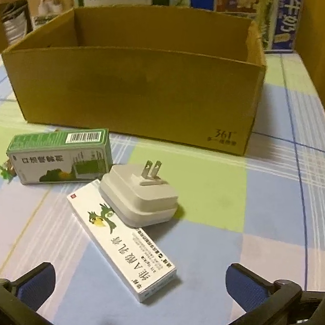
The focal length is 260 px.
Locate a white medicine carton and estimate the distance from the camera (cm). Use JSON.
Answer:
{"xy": [123, 239], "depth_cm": 22.2}

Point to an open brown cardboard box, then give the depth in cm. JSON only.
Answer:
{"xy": [137, 93], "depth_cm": 31.0}

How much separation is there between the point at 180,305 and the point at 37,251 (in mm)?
149

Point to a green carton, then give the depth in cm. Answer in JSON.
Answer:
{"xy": [61, 162], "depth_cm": 27.9}

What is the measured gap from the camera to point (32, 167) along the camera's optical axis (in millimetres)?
281

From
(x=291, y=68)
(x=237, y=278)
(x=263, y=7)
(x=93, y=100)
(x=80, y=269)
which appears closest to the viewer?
(x=237, y=278)

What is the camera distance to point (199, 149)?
34.9cm

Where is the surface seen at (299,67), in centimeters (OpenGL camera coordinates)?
(33.6, 24.3, -57.2)

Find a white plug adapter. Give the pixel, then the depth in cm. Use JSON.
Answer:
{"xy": [139, 194], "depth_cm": 22.7}

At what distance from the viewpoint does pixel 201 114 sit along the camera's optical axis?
312 millimetres

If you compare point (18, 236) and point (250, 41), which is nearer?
point (18, 236)

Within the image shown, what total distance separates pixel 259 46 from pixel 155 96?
0.145m

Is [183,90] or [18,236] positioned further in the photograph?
[183,90]

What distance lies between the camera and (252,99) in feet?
0.918

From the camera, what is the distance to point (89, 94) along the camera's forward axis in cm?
32.6

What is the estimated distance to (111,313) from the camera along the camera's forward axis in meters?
0.200

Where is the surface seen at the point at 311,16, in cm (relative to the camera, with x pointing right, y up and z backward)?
(41.6, 41.9, -58.3)

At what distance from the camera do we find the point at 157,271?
203 millimetres

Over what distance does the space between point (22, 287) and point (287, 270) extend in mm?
239

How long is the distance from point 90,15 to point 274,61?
41.9cm

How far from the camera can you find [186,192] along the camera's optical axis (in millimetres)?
299
